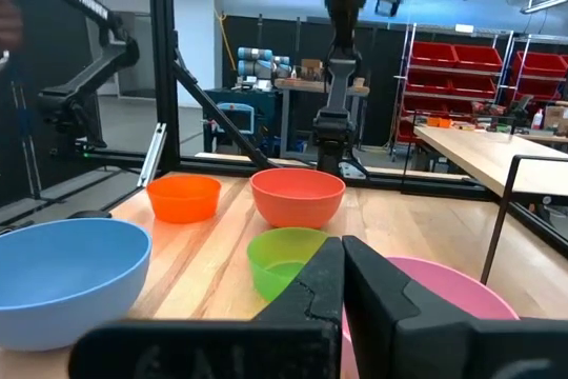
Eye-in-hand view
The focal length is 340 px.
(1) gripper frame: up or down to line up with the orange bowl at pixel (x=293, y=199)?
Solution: down
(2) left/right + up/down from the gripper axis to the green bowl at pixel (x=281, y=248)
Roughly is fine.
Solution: left: 4 centimeters; down: 16 centimeters
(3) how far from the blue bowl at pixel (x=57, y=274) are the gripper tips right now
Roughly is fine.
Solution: approximately 36 centimeters
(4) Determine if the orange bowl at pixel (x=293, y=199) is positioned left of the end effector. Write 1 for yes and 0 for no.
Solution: 1
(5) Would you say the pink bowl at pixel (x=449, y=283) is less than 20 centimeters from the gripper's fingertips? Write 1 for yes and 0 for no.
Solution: 0
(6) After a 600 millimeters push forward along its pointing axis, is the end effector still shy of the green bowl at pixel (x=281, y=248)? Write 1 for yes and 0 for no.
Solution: 0
